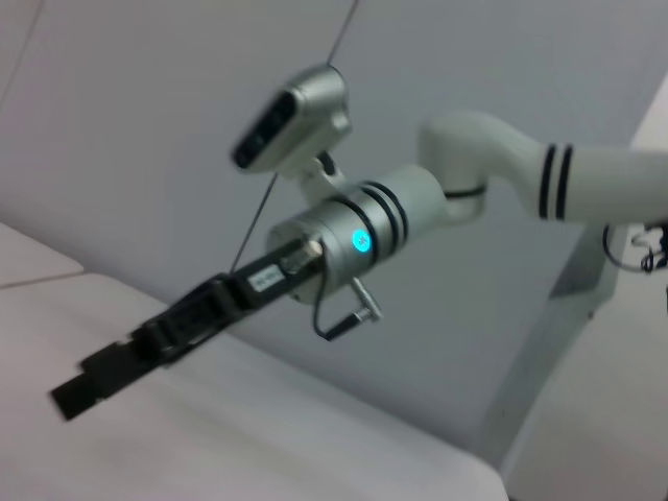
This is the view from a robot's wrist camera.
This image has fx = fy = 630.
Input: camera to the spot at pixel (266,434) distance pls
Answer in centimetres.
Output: 59.7
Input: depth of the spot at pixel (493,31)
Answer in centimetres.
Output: 77.5
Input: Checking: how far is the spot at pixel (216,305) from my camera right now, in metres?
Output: 0.401
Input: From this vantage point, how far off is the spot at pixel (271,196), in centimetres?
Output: 82.7
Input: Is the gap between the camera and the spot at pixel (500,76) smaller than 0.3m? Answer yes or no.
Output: No.
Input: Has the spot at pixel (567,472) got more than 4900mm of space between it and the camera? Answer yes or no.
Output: No.
